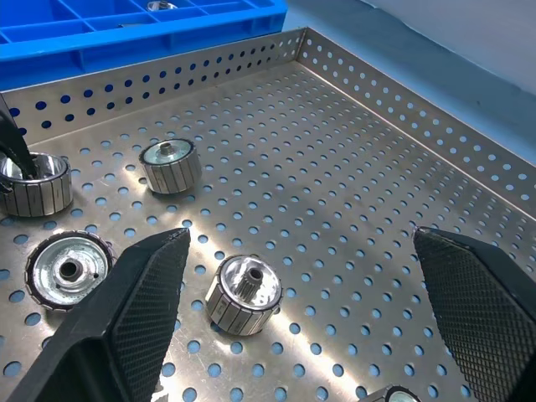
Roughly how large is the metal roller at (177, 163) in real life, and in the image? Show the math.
True size ≈ 3.7 cm
Edges: (147, 174), (198, 157)
Apparent size = √((198 - 147)² + (174 - 157)²) = 54 px
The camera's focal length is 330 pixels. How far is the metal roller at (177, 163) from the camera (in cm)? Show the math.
Distance = focal length · true size / apparent size = 330 · 3.7 / 54 = 22.6 cm
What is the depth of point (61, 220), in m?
0.205
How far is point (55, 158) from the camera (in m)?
0.203
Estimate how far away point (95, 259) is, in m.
0.172
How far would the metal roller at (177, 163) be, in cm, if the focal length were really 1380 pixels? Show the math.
Distance = focal length · true size / apparent size = 1380 · 3.7 / 54 = 94.6 cm
